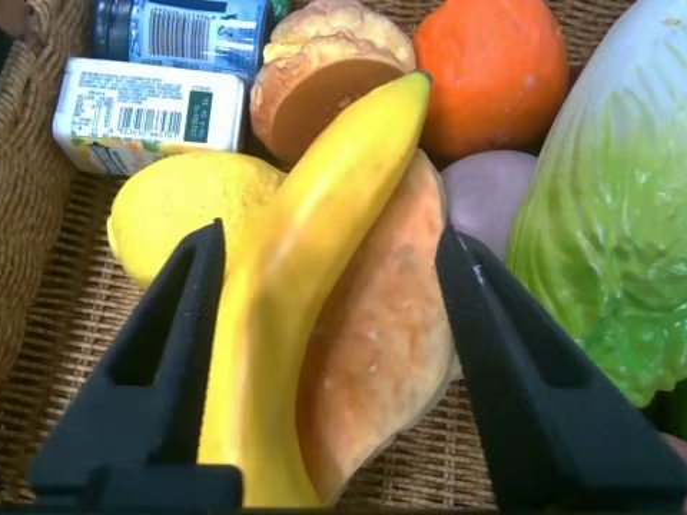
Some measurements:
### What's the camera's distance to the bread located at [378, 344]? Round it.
0.17 m.

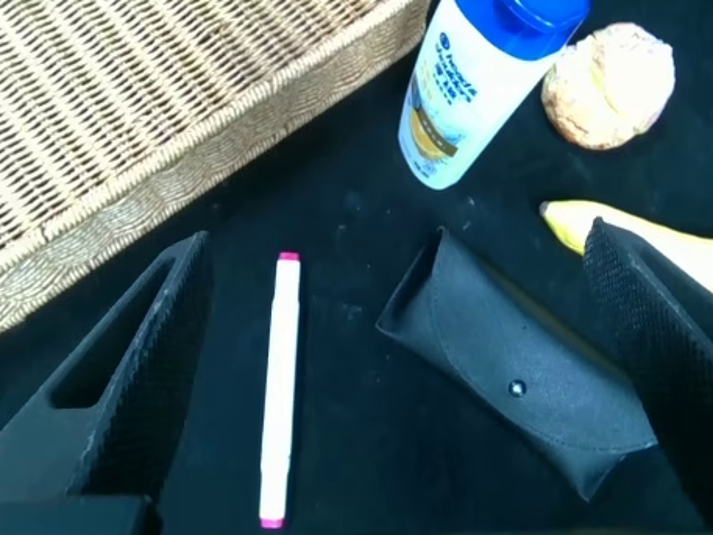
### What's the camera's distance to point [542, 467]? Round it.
0.30 m.

